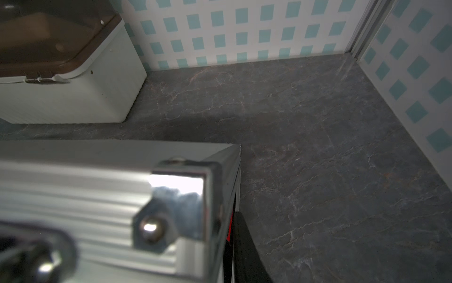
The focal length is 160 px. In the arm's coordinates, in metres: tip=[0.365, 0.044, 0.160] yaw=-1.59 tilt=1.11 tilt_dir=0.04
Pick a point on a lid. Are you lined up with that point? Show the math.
Lid: pixel (52, 32)
Spot straight below the gripper: (235, 248)
Gap right in the picture ~ -0.236 m
Gap up in the picture ~ 0.222 m
Picture right, in the arm's axes = (cos(yaw), sin(yaw)) = (cos(-1.59), sin(-1.59)) = (-0.019, -1.000)
Picture up, in the arm's axes = (-sin(yaw), cos(yaw)) = (1.000, -0.019)
Move = gap right * picture right + gap up * picture up = -0.236 * (-0.019, -1.000) + 0.222 * (1.000, -0.019) = (0.226, 0.232) m
Target = tip + move = (0.365, 0.044) + (0.226, 0.232) = (0.591, 0.276) m
Length of the move = sqrt(0.226**2 + 0.232**2) = 0.324 m
Lined up (within 0.02 m)? 0.324 >= 0.02, so no
